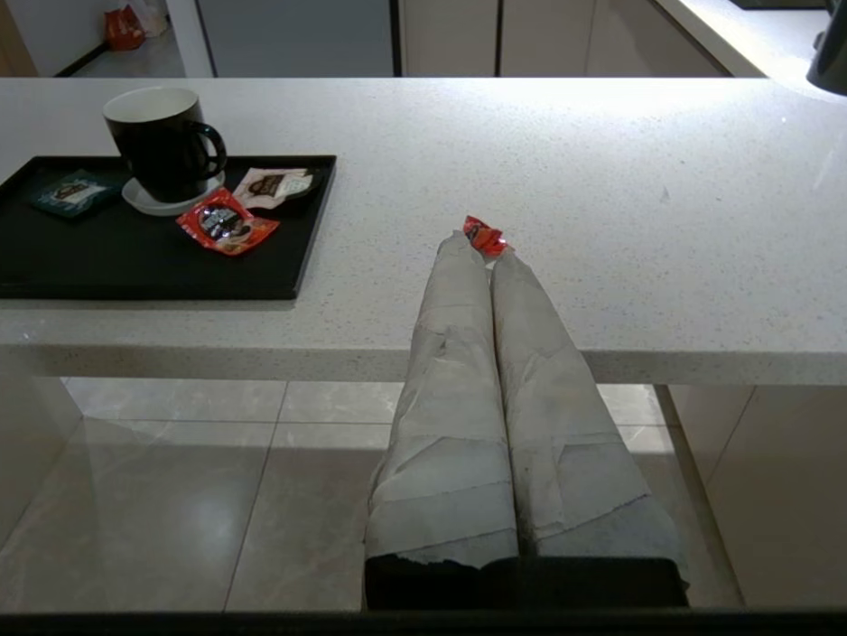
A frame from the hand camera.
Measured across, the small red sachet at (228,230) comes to 3 in.
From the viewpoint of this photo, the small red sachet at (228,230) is 22 in away.
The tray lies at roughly 22 in from the camera.
